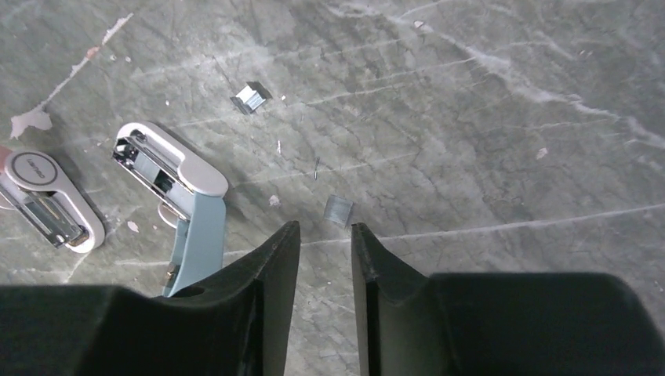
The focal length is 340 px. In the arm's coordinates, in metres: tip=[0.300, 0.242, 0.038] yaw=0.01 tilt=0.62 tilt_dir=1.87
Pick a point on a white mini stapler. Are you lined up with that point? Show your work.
White mini stapler: at (40, 192)
Where the gripper would land if it went straight down: (339, 207)
Error right in the picture ~ -0.170 m
Error up in the picture ~ 0.004 m
Picture right, in the arm's axes = (cos(yaw), sin(yaw)) = (cos(0.01), sin(0.01)) = (1.000, 0.010)
Picture up, in the arm's axes = (-sin(yaw), cos(yaw)) = (-0.010, 1.000)
Move = error right * picture right + error up * picture up = -0.170 * (1.000, 0.010) + 0.004 * (-0.010, 1.000) = (-0.170, 0.002) m
Goal = tip + move = (0.300, 0.242) + (-0.170, 0.002) = (0.130, 0.244) m
Distance to move = sqrt((-0.170)**2 + 0.002**2) = 0.170 m
Lined up (within 0.02 m)? 0.170 >= 0.02, so no
